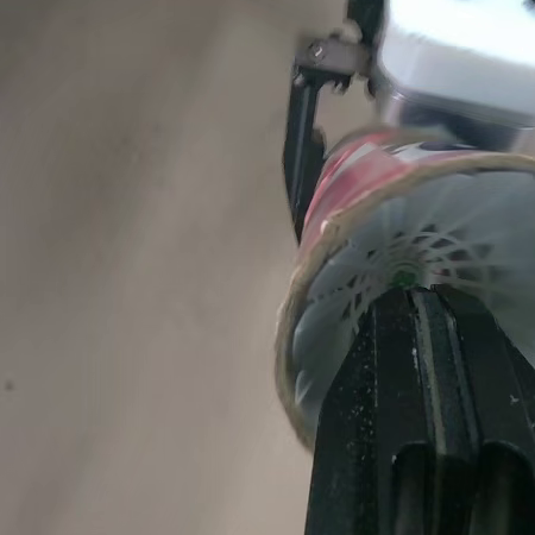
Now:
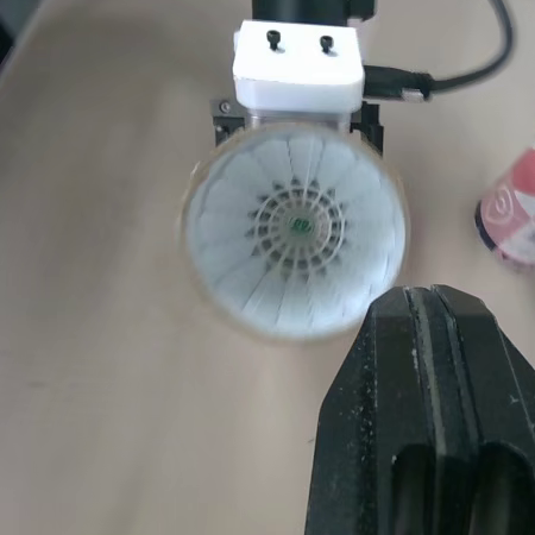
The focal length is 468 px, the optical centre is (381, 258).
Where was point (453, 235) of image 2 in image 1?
out of view
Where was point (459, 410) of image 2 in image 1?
on the gripper
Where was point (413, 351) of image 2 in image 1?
on the gripper
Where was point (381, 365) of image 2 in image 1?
on the gripper
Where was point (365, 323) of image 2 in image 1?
on the gripper
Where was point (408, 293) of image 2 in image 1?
on the gripper
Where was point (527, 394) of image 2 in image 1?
on the gripper
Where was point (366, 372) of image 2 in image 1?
on the gripper
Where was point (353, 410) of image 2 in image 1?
on the gripper
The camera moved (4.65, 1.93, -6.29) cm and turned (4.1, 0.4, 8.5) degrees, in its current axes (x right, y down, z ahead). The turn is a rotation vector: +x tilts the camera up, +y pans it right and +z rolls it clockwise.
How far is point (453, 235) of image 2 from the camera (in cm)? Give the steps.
In image 1: out of view, so can't triangulate
Depth by eye ≈ 33.6 cm
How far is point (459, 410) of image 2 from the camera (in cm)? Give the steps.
In image 1: it moves with the camera, so can't triangulate
Depth by eye ≈ 6.0 cm
